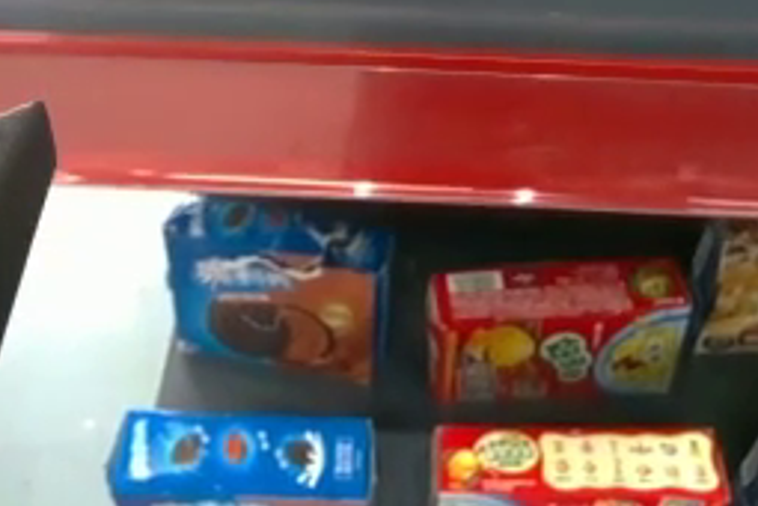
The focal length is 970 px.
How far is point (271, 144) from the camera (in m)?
0.254
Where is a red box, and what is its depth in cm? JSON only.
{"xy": [554, 492], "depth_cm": 48.8}
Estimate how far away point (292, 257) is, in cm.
57.5
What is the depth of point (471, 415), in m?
0.597
